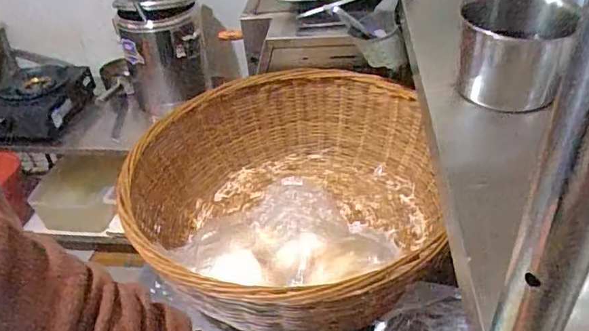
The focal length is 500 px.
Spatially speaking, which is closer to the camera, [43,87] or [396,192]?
[396,192]

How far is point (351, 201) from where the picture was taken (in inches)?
38.05

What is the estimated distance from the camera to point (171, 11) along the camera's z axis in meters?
1.632

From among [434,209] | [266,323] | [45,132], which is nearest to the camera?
[266,323]

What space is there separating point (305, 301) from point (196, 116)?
1.830 feet

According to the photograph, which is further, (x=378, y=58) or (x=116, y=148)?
(x=116, y=148)

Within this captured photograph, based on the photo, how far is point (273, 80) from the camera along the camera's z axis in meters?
1.085

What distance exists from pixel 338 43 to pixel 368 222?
0.379 m

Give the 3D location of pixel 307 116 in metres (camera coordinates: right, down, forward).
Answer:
(0.028, -0.111, 1.117)

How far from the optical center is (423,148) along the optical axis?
3.217 feet

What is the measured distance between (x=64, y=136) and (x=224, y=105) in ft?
3.273

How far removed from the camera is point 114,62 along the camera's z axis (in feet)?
6.040

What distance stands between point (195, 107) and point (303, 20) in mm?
298

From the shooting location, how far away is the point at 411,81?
1.004 metres

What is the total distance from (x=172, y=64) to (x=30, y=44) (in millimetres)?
759

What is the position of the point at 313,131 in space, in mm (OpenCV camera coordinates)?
(44, -76, 1121)

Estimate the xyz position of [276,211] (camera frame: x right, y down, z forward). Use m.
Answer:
(-0.028, 0.072, 0.786)

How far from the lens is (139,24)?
1.572m

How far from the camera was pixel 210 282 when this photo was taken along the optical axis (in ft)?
2.058

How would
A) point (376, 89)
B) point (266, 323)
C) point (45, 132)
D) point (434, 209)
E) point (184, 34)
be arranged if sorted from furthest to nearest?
point (45, 132), point (184, 34), point (376, 89), point (434, 209), point (266, 323)

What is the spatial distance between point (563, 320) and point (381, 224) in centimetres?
66.4

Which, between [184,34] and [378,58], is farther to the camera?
[184,34]

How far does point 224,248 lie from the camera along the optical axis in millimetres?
737
